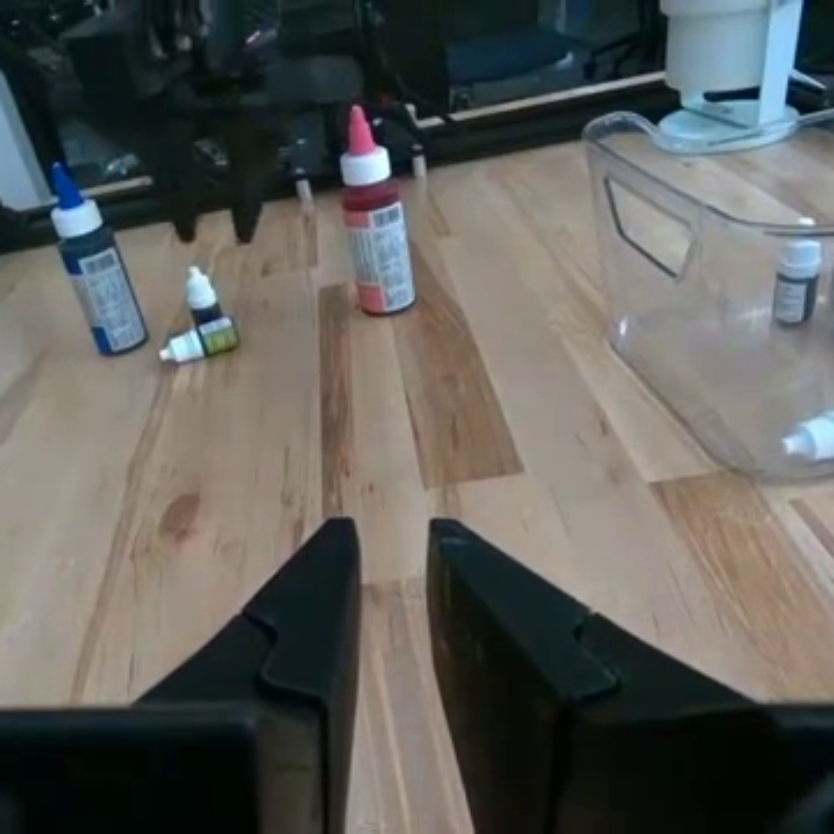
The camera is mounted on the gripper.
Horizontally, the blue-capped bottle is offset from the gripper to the left.
